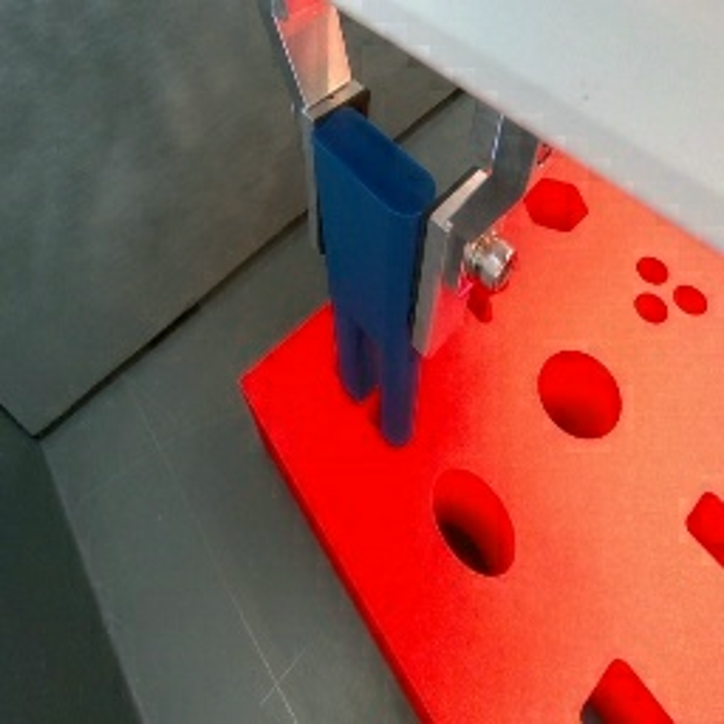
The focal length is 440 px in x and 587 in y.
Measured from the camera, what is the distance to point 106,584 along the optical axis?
22.7cm

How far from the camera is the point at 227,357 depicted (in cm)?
28.4

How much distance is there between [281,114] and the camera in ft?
1.035

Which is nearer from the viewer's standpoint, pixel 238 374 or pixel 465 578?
pixel 465 578

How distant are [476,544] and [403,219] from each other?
139 millimetres

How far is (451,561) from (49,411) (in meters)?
0.243

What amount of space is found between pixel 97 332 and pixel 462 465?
22.8 cm

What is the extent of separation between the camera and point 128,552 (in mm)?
233

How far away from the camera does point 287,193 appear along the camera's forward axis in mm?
322

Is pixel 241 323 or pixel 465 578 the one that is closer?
pixel 465 578

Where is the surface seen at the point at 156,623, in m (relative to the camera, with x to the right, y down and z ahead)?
(-0.097, 0.096, 0.217)

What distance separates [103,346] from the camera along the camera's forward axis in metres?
0.276

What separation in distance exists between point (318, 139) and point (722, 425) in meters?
0.191

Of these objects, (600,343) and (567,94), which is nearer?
(567,94)

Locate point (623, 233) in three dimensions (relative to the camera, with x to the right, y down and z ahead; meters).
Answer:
(0.146, -0.054, 0.238)

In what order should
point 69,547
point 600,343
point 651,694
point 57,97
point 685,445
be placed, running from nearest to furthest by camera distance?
point 651,694 → point 685,445 → point 600,343 → point 69,547 → point 57,97

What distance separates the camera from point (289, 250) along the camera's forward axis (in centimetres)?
32.0

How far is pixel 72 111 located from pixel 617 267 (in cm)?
31.5

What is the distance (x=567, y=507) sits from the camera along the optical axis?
17.7 cm

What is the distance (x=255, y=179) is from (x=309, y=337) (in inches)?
5.20

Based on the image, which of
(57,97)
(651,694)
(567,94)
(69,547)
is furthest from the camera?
(57,97)

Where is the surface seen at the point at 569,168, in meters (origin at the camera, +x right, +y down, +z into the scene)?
(0.129, -0.088, 0.263)

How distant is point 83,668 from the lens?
0.625 feet
